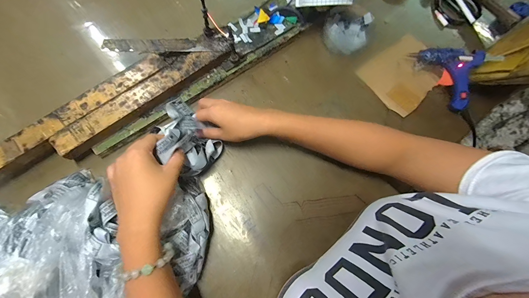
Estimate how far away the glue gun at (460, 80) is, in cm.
42.9
